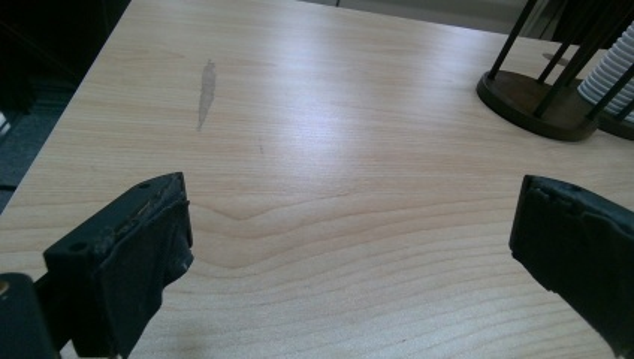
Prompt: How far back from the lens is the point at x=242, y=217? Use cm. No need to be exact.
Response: 15

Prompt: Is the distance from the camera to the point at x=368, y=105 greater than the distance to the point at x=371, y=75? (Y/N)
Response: N

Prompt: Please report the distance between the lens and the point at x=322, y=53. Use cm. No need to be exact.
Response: 31

